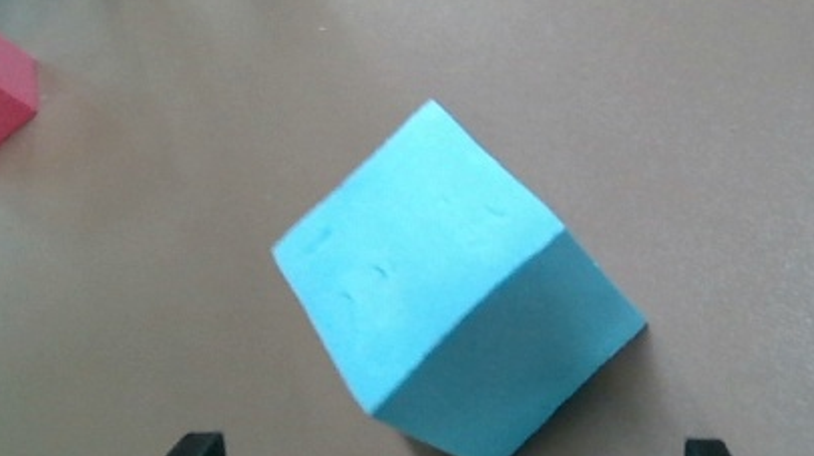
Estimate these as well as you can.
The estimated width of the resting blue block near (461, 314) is eight centimetres.
